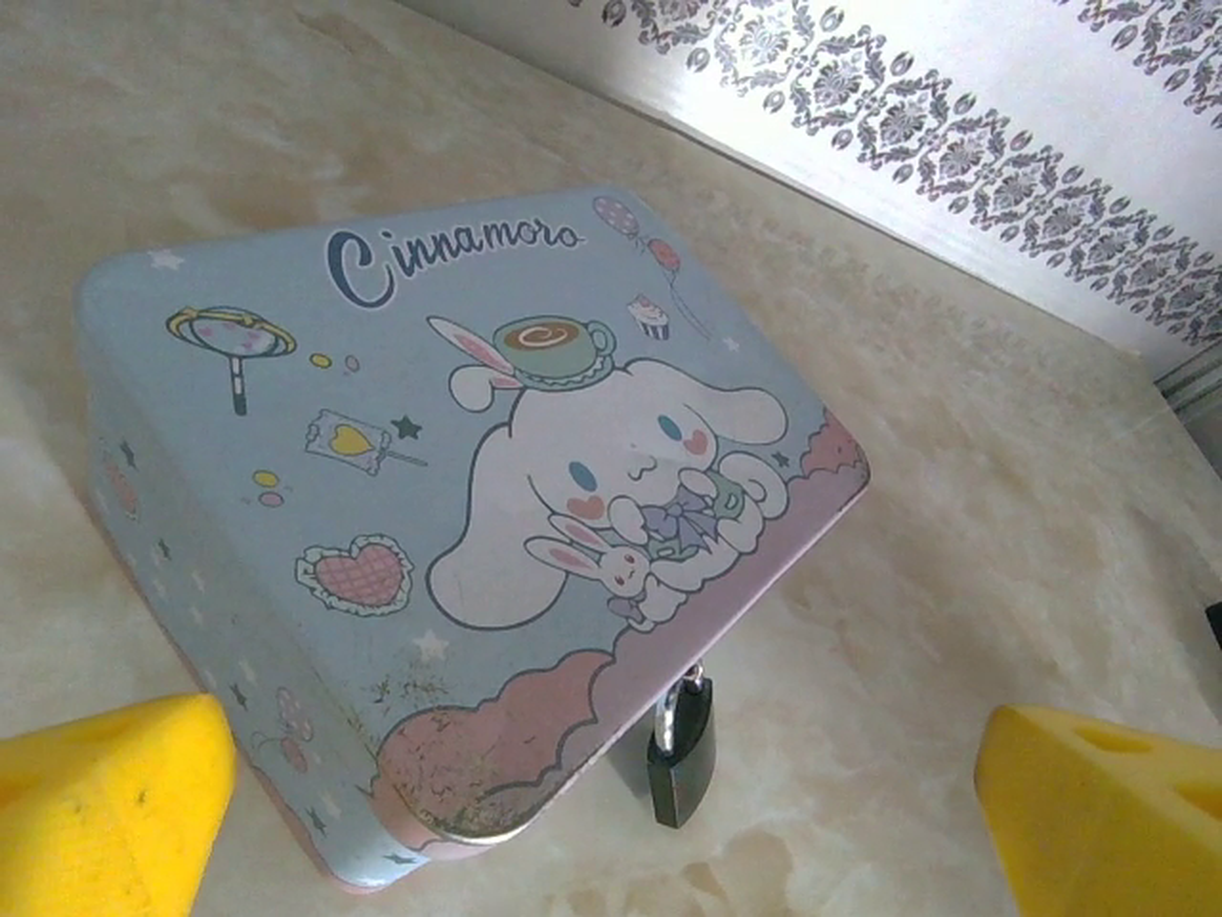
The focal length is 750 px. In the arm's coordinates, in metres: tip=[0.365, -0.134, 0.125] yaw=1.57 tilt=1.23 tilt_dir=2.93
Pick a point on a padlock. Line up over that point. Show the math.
Padlock: pixel (680, 755)
Going straight down, the gripper lands at: (486, 813)
Gap right in the picture ~ 0.070 m
Gap up in the picture ~ 0.036 m
Picture right, in the arm's axes = (cos(yaw), sin(yaw)) = (cos(1.57), sin(1.57)) = (0.001, 1.000)
Picture up, in the arm's axes = (-sin(yaw), cos(yaw)) = (-1.000, 0.001)
Move = gap right * picture right + gap up * picture up = 0.070 * (0.001, 1.000) + 0.036 * (-1.000, 0.001) = (-0.036, 0.070) m
Goal = tip + move = (0.365, -0.134) + (-0.036, 0.070) = (0.329, -0.064) m
Length of the move = sqrt((-0.036)**2 + 0.070**2) = 0.079 m
Lined up before moving (within 0.02 m)? 0.079 >= 0.02, so no
